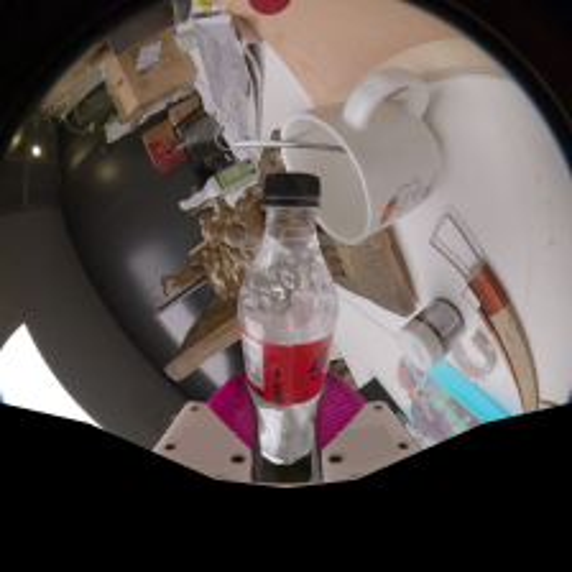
- Is the point at <443, 340> out past 13 in from the camera?
A) No
B) Yes
- A)
- Checking: how far is the point at <340, 123> from my camera right now?
A) 0.7 in
B) 6.7 in
C) 1.4 in
D) 3.1 in
- D)
- Checking: how far is the point at <174, 279> from my camera right now?
A) 37.7 in
B) 26.5 in
C) 18.6 in
- C)
- the camera and the point at <154, 271> more than 100 in apart?
A) No
B) Yes
- A)
- Find which of the point at <103, 284> and the point at <414, 389> lies farther from the camera.
A) the point at <103, 284>
B) the point at <414, 389>
- A)
